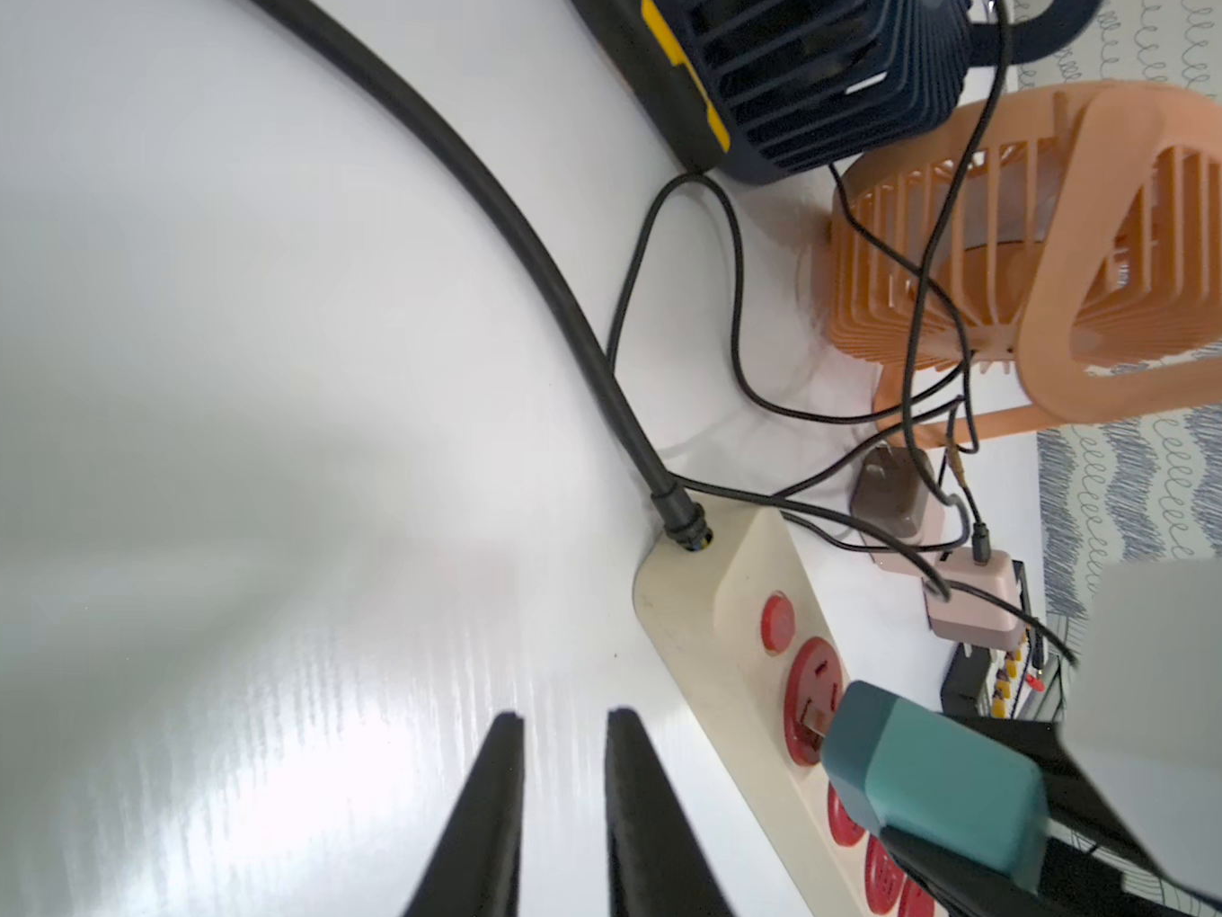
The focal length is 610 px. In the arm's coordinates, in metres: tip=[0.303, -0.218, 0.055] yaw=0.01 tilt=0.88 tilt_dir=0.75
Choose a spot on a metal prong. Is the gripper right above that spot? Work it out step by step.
Metal prong: at (814, 724)
Going straight down, the gripper lands at: (414, 662)
Offset right in the image ≈ 0.120 m
Offset up in the image ≈ -0.036 m
Image right, in the arm's axes = (cos(yaw), sin(yaw)) = (cos(0.01), sin(0.01)) = (1.000, 0.010)
Image up, in the arm's axes = (-sin(yaw), cos(yaw)) = (-0.010, 1.000)
Move = offset right * image right + offset up * image up = 0.120 * (1.000, 0.010) + (-0.036) * (-0.010, 1.000) = (0.120, -0.035) m
Goal = tip + move = (0.303, -0.218) + (0.120, -0.035) = (0.423, -0.253) m
Distance to move = sqrt(0.120^2 + (-0.035)^2) = 0.125 m
Lined up (within 0.02 m)? 0.125 >= 0.02, so no
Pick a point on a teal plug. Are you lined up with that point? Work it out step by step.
Teal plug: at (947, 773)
Going straight down, the gripper lands at: (414, 662)
Offset right in the image ≈ 0.108 m
Offset up in the image ≈ -0.032 m
Image right, in the arm's axes = (cos(yaw), sin(yaw)) = (cos(0.01), sin(0.01)) = (1.000, 0.010)
Image up, in the arm's axes = (-sin(yaw), cos(yaw)) = (-0.010, 1.000)
Move = offset right * image right + offset up * image up = 0.108 * (1.000, 0.010) + (-0.032) * (-0.010, 1.000) = (0.108, -0.031) m
Goal = tip + move = (0.303, -0.218) + (0.108, -0.031) = (0.411, -0.249) m
Distance to move = sqrt(0.108^2 + (-0.031)^2) = 0.112 m
Lined up (within 0.02 m)? 0.112 >= 0.02, so no
